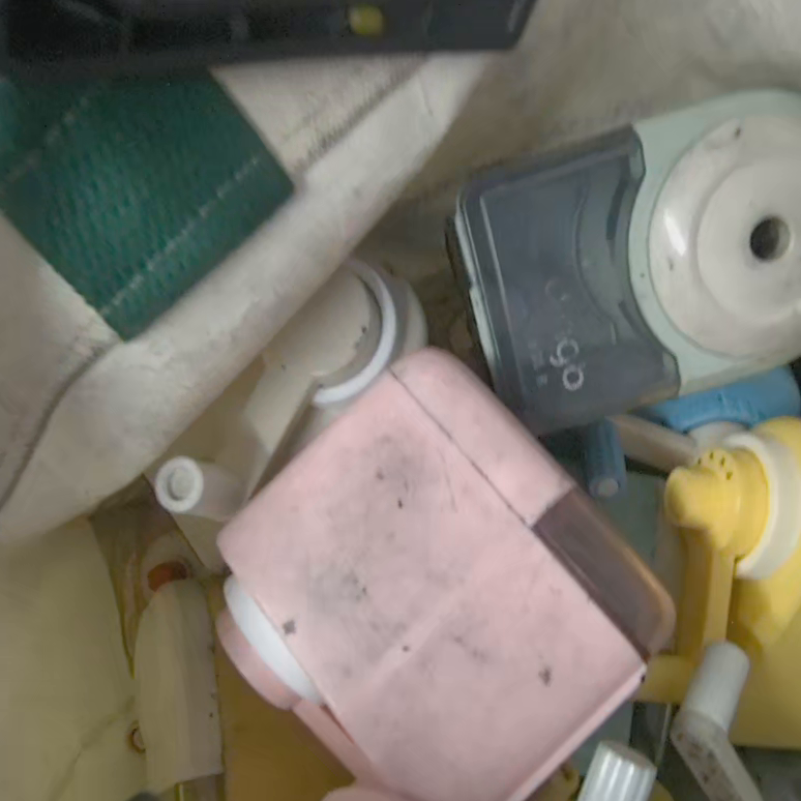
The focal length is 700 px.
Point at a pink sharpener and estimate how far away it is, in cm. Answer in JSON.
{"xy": [445, 615], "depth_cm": 13.8}
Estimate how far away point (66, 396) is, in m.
0.115
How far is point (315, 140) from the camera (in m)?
0.112
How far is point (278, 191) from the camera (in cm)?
11.2
